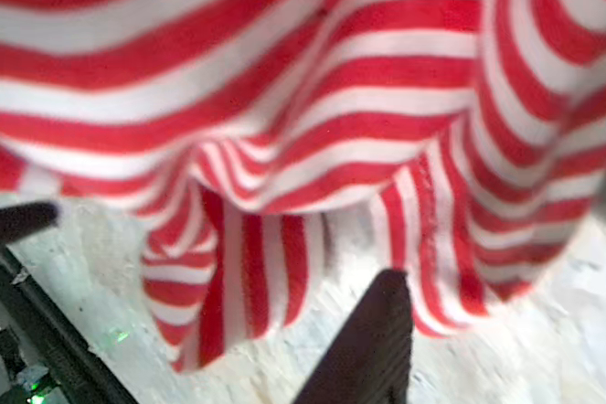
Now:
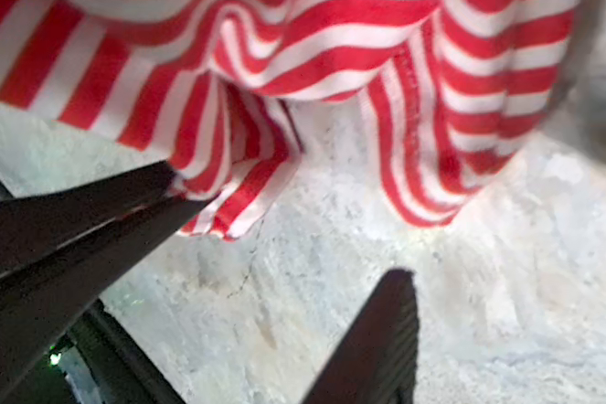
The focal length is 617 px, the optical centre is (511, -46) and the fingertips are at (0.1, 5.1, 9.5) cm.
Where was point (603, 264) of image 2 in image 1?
out of view
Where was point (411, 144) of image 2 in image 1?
[427, 253]
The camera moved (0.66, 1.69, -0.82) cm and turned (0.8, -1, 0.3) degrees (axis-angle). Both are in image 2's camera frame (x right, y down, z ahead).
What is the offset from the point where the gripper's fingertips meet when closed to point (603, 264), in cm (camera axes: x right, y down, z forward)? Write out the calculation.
In image 1: out of view, so can't triangulate
Depth by eye ≈ 11.0 cm
Right of the camera ≈ 1.6 cm
Down from the camera ≈ 5.2 cm
From the fingertips = (right, down, depth) - fingertips = (1.6, 5.2, 11.0) - (0.1, 5.1, 9.5) = (1.5, 0.1, 1.5) cm
If I closed now, would that point be between the fingertips? maybe
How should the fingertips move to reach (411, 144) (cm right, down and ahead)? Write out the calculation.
In image 1: (427, 253)
Lens distortion: small
Without the rotation = (427, 253) rotated by (-0.8, 1, -0.3) degrees = (439, 263)
Disparity in y = 263 - 144 = 119 px
Pixels from centre = 263 - (-46) = 309 px
Depth = (focal length × move down - pixels from centre × move ahead) / disparity = (617 × 1.69 - 309 × (-0.82)) / 119 = (1042.73 - (-253.38)) / 119 = 1296.11 / 119 = 10.9 cm
Right of the camera ≈ -1.7 cm
Down from the camera ≈ 3.1 cm
From the fingertips = (right, down, depth) - fingertips = (-1.7, 3.1, 10.9) - (0.1, 5.1, 9.5) = (-1.8, -2.0, 1.4) cm
If I closed now, would that point be between the fingertips? no
